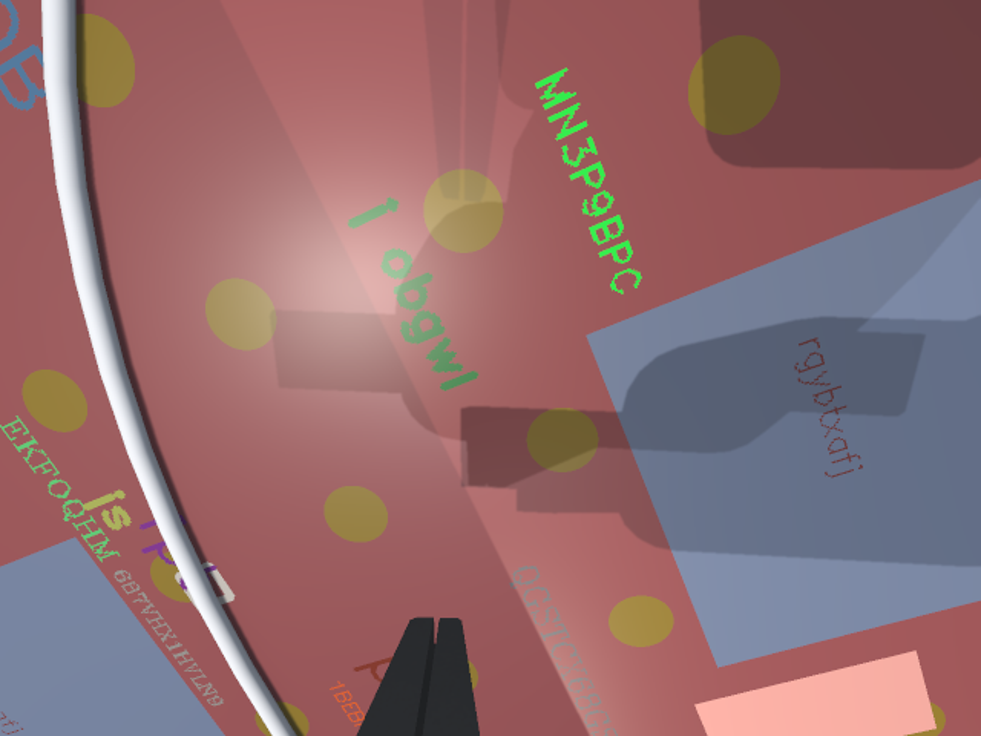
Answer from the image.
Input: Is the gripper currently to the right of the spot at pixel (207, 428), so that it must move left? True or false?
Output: true
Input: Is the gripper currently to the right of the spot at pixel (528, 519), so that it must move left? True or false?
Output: false
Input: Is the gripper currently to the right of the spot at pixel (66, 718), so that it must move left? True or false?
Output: true
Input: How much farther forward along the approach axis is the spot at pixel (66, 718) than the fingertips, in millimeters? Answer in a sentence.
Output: The spot at pixel (66, 718) lies ahead of the gripper tips, along the gripper axis, by 51 mm.
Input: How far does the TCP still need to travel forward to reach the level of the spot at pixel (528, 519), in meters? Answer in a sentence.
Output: Looking down the gripper's axis, the fingertips are behind the spot at pixel (528, 519) by 0.041 m.
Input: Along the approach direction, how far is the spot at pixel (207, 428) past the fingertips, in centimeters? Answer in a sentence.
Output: Projected onto the approach axis, the distance from the fingertips to the spot at pixel (207, 428) comes to 4.6 cm.
